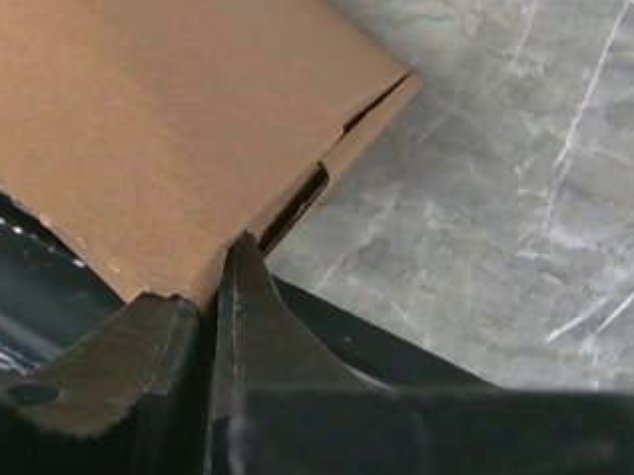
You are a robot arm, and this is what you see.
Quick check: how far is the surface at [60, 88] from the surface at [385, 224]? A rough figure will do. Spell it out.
Fifteen centimetres.
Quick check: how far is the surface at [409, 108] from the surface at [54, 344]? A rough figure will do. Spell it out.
Nineteen centimetres.
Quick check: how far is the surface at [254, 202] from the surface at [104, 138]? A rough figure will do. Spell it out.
Three centimetres.
